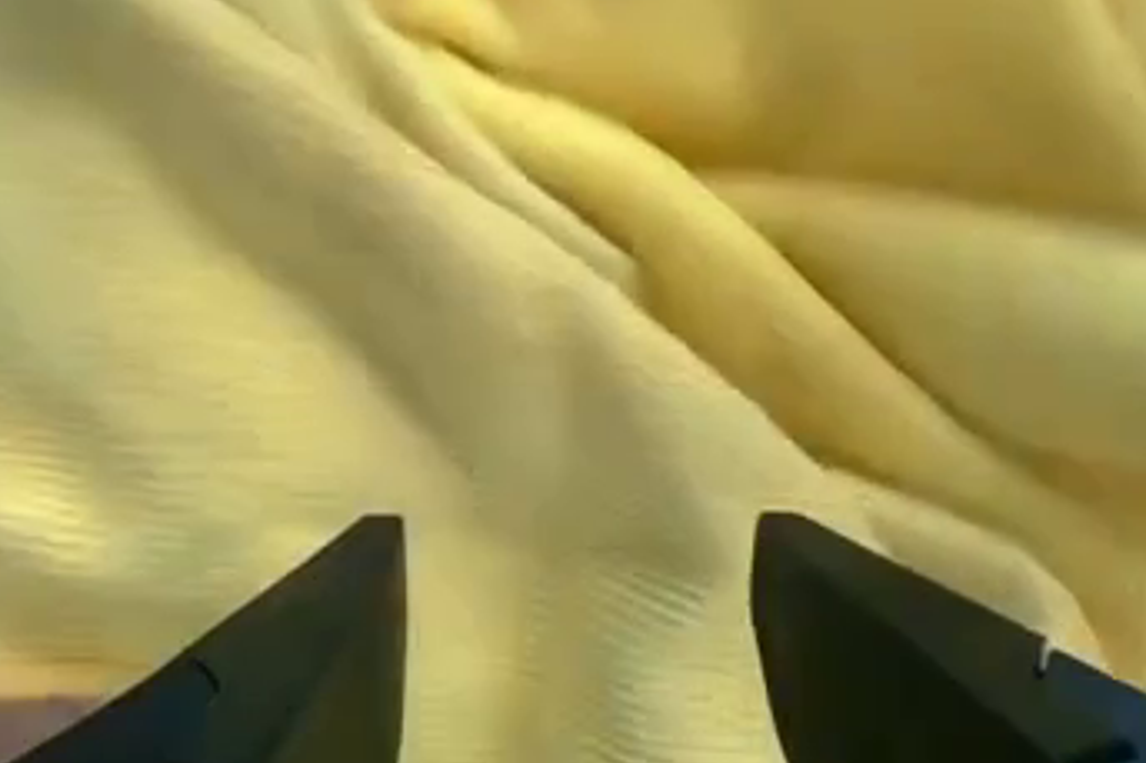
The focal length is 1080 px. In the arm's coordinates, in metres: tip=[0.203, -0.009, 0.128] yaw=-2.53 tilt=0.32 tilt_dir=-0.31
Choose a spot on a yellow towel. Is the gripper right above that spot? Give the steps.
Yellow towel: at (558, 184)
Going straight down, the gripper lands at: (620, 494)
Error right in the picture ≈ -0.012 m
Error up in the picture ≈ 0.040 m
Picture right, in the arm's axes = (cos(yaw), sin(yaw)) = (cos(-2.53), sin(-2.53)) = (-0.819, -0.574)
Picture up, in the arm's axes = (-sin(yaw), cos(yaw)) = (0.574, -0.819)
Move = error right × picture right + error up × picture up = -0.012 × (-0.819, -0.574) + 0.040 × (0.574, -0.819) = (0.033, -0.026) m
Target = tip + move = (0.203, -0.009) + (0.033, -0.026) = (0.236, -0.035) m
Distance to move = √(0.033² + (-0.026)²) = 0.042 m
Lined up (within 0.02 m)? 0.042 ≥ 0.02, so no
